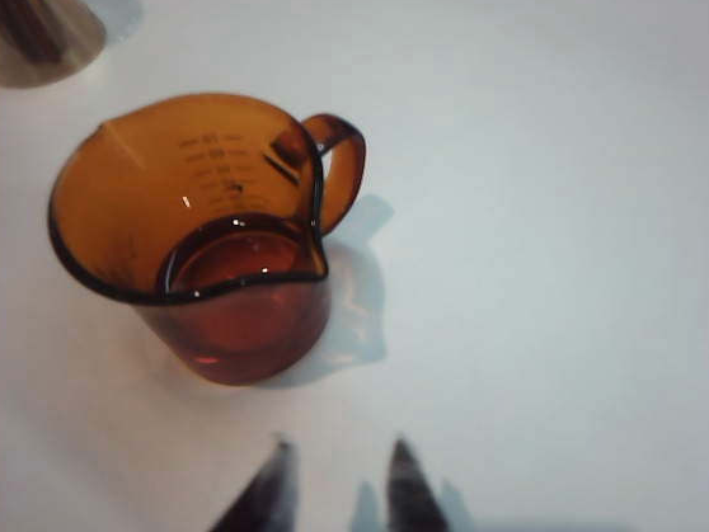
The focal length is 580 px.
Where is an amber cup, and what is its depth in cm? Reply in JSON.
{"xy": [193, 208], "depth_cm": 16.5}
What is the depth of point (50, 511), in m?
0.147
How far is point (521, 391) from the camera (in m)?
0.164
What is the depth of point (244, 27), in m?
0.260
